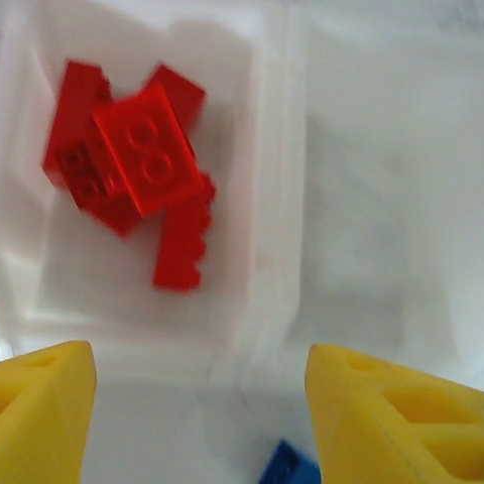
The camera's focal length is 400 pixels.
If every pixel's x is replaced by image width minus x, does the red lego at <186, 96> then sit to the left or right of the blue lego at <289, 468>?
right
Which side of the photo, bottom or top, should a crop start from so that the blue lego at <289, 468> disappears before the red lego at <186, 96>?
bottom
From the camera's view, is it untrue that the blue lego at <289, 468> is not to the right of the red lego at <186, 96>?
yes
